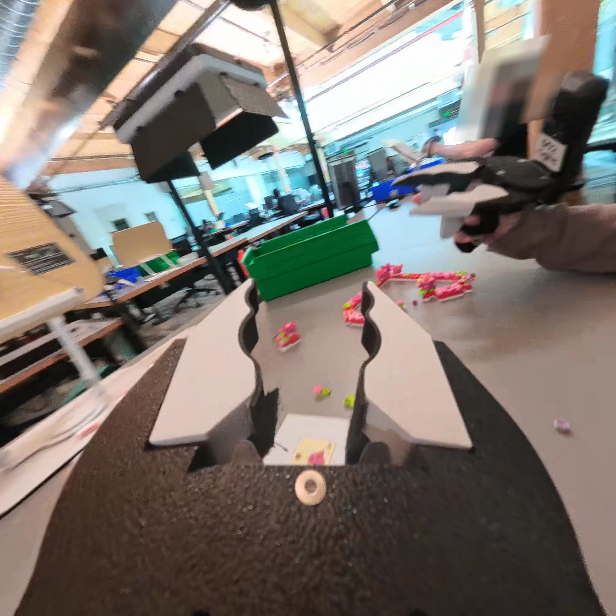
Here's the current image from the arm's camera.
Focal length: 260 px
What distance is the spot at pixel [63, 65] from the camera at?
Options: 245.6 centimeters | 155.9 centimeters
245.6 centimeters
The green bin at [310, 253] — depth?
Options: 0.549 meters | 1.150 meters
0.549 meters
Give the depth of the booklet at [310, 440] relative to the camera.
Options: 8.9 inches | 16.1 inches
8.9 inches
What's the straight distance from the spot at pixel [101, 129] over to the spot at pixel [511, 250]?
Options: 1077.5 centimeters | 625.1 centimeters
625.1 centimeters
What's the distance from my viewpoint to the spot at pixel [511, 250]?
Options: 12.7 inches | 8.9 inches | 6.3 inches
12.7 inches
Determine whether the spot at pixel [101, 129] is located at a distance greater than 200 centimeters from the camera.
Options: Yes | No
Yes
